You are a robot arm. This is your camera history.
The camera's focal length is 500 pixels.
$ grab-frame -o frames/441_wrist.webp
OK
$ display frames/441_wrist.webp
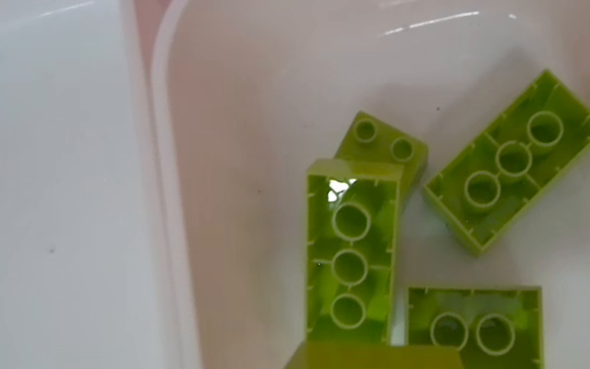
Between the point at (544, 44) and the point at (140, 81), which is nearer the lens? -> The point at (140, 81).
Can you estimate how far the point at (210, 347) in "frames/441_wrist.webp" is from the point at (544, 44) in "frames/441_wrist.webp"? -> Approximately 172 millimeters.
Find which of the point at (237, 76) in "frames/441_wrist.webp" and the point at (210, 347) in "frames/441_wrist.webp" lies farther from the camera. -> The point at (237, 76) in "frames/441_wrist.webp".
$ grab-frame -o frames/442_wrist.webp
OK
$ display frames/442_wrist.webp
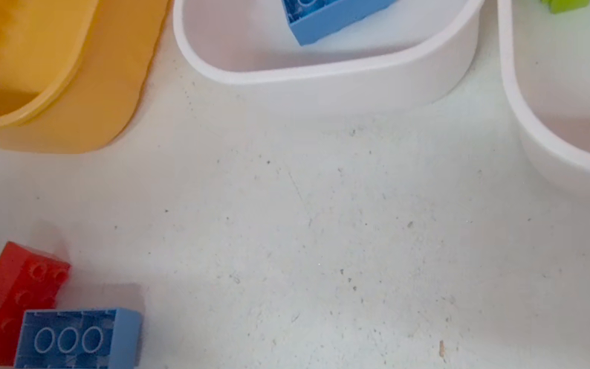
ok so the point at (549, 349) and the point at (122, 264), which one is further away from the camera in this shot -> The point at (122, 264).
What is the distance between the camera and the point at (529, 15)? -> Approximately 267 millimeters.
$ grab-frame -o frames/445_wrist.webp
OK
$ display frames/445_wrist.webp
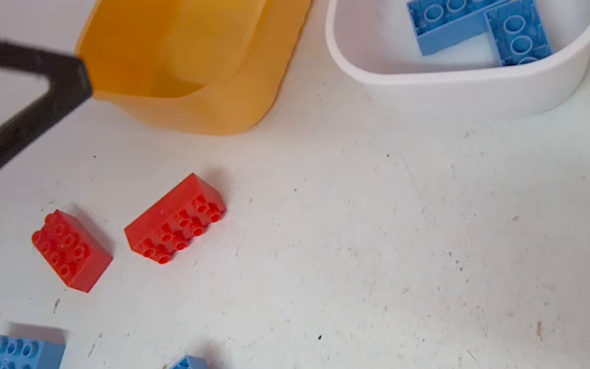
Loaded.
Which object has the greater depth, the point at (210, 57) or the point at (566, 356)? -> The point at (210, 57).
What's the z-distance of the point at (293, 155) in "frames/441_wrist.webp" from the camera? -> Approximately 219 millimeters.
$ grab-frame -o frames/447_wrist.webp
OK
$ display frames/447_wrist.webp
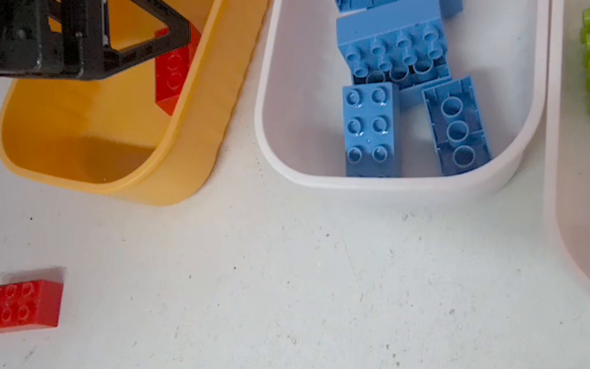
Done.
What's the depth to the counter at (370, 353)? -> Approximately 294 millimeters.
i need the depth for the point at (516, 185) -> Approximately 289 millimeters.
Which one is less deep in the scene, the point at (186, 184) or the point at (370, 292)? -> The point at (370, 292).
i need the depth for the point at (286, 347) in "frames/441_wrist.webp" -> Approximately 196 millimeters.
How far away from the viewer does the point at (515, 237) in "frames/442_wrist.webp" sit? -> Approximately 235 millimeters.
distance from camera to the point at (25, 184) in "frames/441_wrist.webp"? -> Approximately 248 millimeters.
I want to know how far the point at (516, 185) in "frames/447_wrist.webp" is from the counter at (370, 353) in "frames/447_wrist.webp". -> Approximately 130 millimeters.
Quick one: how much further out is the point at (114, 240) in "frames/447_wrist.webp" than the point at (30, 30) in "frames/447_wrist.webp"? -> Approximately 132 millimeters.
